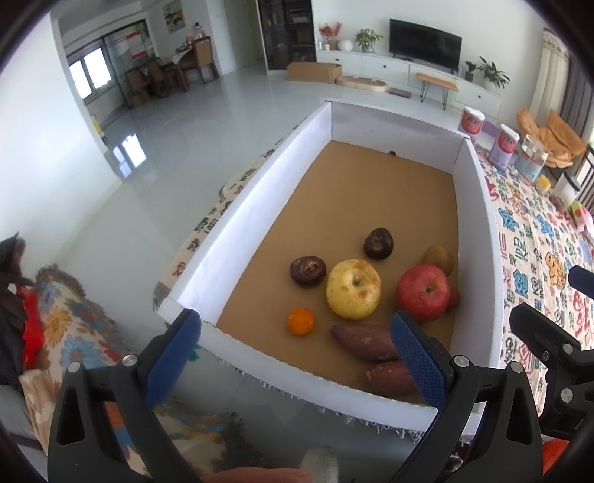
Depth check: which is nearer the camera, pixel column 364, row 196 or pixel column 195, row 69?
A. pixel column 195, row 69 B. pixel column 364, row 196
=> B. pixel column 364, row 196
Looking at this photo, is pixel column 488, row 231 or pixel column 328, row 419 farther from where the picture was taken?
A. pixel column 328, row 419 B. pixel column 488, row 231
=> A. pixel column 328, row 419
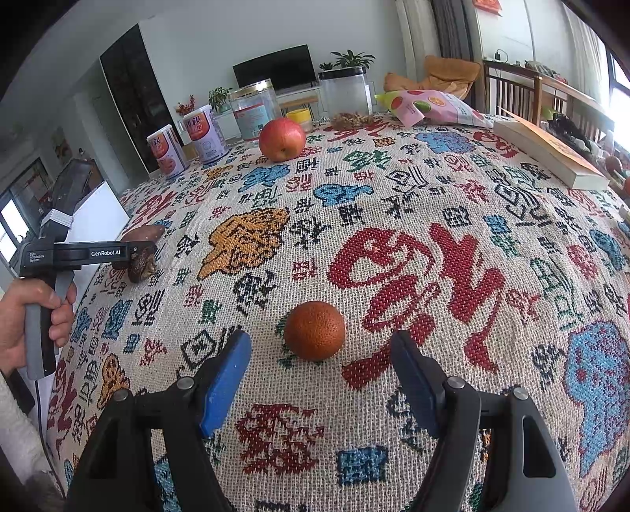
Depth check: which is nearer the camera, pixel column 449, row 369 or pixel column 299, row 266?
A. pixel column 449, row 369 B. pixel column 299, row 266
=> A. pixel column 449, row 369
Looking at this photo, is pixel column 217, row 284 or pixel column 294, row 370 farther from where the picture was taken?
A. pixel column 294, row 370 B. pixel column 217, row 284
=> B. pixel column 217, row 284
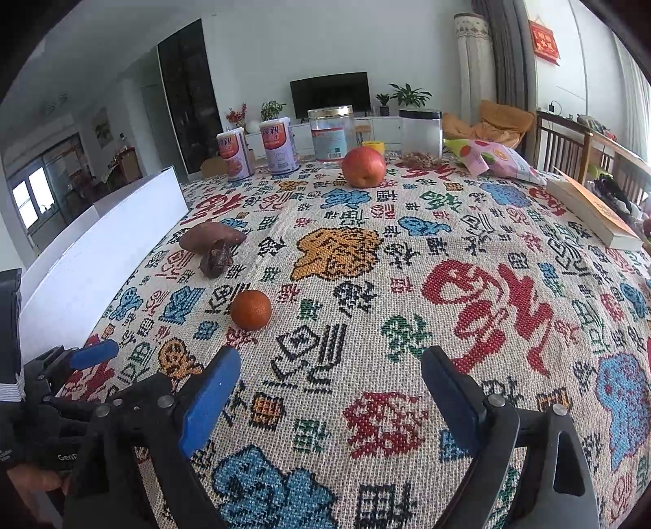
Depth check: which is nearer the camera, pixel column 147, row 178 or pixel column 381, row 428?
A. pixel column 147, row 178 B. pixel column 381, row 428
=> B. pixel column 381, row 428
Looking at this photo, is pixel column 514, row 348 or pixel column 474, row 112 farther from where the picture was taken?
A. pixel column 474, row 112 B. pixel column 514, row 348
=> A. pixel column 474, row 112
